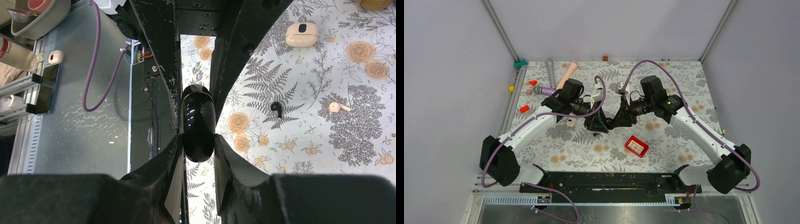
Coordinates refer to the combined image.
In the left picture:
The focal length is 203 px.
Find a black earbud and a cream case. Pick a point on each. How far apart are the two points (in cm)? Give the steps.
Black earbud: at (277, 108), depth ~ 36.1 cm
Cream case: at (302, 34), depth ~ 36.0 cm
Offset across the image ~ 14.2 cm
Depth offset = 36.1 - 36.0 = 0.1 cm
Total distance = sqrt(offset across the image**2 + depth offset**2) = sqrt(14.2**2 + 0.1**2) = 14.2 cm
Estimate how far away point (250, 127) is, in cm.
37.7
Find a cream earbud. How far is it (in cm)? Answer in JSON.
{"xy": [338, 106], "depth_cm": 32.1}
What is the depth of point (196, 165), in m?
0.396
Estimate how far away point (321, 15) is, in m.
0.380
